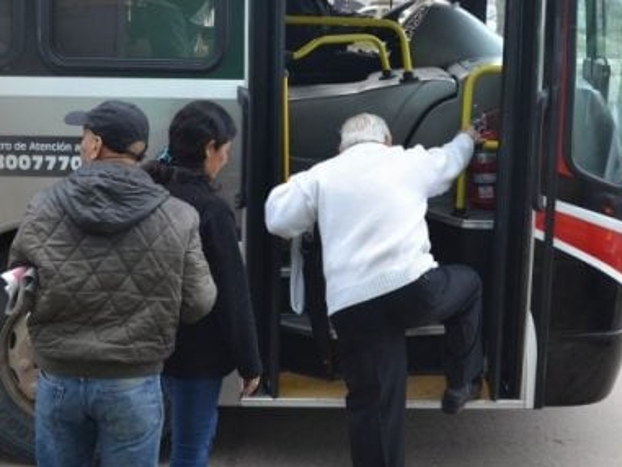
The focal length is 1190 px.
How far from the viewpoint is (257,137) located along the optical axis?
14.6ft

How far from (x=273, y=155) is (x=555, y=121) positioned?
1066 mm

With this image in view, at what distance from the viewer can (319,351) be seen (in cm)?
471

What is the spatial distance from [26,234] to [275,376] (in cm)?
168

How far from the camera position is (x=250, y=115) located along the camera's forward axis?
14.5 ft

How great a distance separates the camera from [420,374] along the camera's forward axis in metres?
4.83

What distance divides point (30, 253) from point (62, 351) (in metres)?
0.27

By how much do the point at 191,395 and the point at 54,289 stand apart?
0.81 metres

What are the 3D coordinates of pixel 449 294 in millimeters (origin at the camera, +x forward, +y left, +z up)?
(4280, -497, -219)

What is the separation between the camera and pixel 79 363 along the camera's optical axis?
319 centimetres

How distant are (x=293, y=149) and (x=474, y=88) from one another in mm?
1069

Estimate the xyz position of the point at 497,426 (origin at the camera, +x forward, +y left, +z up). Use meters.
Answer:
(5.47, -0.85, -0.88)

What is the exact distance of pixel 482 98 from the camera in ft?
16.2

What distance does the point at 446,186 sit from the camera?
432 cm

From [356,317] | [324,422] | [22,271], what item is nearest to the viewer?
[22,271]

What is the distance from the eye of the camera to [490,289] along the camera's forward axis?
15.0ft

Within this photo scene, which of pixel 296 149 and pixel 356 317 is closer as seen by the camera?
pixel 356 317

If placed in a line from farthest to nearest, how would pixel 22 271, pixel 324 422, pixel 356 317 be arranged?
pixel 324 422, pixel 356 317, pixel 22 271

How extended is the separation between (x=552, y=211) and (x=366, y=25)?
174cm

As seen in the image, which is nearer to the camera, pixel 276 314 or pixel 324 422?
pixel 276 314

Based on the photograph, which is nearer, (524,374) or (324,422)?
(524,374)

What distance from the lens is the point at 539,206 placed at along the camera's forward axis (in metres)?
4.47

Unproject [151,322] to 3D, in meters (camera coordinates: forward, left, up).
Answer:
(3.20, 0.43, -0.24)
